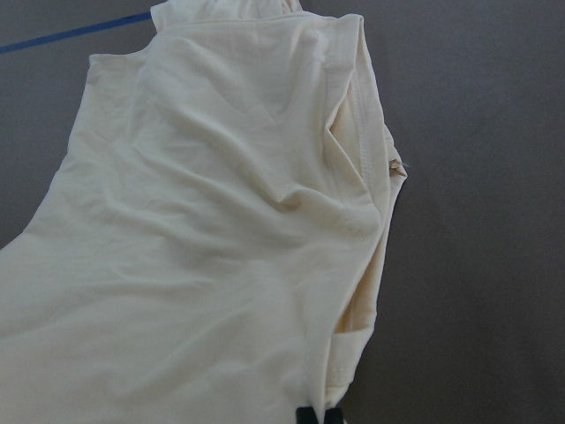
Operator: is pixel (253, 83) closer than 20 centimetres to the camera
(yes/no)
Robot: No
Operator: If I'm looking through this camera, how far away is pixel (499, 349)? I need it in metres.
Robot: 0.242
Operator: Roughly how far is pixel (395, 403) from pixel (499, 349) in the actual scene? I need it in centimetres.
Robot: 7.0
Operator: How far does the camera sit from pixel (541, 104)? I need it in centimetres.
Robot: 28.6
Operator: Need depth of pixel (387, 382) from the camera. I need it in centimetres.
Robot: 25.0
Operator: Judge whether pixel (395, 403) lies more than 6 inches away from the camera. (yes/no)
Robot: Yes
